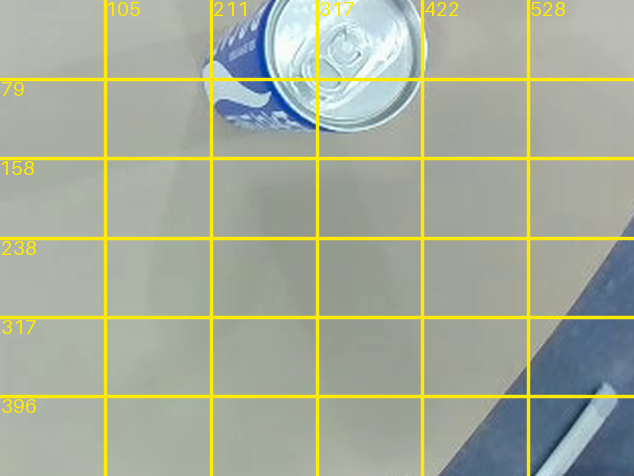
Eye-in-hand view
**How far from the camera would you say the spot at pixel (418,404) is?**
15.8 inches.

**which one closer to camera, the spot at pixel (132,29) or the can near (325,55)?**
The can near (325,55).

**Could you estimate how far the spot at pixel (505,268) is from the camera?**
15.9 inches.

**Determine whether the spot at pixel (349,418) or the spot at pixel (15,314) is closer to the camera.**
The spot at pixel (15,314).

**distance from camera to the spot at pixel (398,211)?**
15.0 inches.

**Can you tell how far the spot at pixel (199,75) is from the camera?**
13.4 inches.

